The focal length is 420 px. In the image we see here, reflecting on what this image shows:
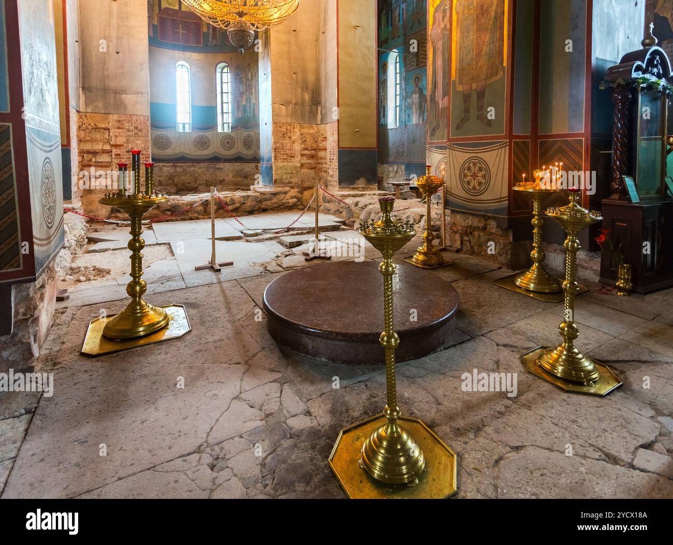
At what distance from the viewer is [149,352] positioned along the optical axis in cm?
338

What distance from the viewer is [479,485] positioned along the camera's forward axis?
6.38 feet

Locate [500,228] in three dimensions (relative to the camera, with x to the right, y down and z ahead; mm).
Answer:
(2224, -594, 5672)

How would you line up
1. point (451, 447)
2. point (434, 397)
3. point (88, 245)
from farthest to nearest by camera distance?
point (88, 245)
point (434, 397)
point (451, 447)

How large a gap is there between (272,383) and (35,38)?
322cm

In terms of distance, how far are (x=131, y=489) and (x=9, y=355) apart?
1.80m

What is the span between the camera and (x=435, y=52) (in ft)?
25.0

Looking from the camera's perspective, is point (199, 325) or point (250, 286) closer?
point (199, 325)

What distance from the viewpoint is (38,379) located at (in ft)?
9.58

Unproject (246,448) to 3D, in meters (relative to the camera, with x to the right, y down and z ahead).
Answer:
(-0.48, 0.93, 2.22)

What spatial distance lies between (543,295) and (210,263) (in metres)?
4.29

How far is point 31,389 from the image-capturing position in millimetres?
2814

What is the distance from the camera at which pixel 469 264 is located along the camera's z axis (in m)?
5.87

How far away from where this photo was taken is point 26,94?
2.87 m

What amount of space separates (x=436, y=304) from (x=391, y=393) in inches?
68.0

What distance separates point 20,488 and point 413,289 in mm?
3167

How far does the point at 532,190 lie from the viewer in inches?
172

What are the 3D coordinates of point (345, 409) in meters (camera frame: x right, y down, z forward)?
(0.06, 0.85, 2.60)

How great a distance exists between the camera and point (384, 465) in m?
1.97

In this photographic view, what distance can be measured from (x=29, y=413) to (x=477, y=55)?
6.24m

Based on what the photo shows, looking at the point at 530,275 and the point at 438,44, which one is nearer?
the point at 530,275

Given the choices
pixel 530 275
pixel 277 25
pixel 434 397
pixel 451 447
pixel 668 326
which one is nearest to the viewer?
pixel 451 447

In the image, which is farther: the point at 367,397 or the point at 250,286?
the point at 250,286
